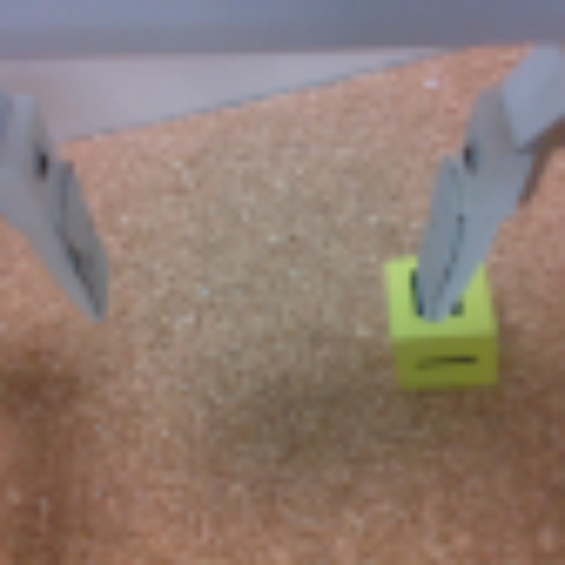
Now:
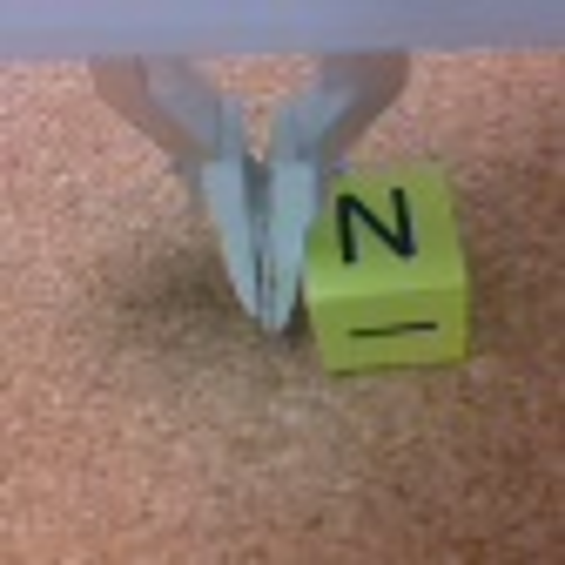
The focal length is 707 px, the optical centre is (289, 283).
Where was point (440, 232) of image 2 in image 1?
out of view
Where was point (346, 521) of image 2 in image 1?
out of view
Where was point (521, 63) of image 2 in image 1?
out of view
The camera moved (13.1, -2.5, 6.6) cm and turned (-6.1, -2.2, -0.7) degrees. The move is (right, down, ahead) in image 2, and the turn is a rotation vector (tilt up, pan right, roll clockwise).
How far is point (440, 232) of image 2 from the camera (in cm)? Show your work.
Same point in image 1: out of view, so can't triangulate
Estimated depth ≈ 22.1 cm
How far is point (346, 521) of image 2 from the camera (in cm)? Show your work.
Same point in image 1: out of view, so can't triangulate
Estimated depth ≈ 16.0 cm
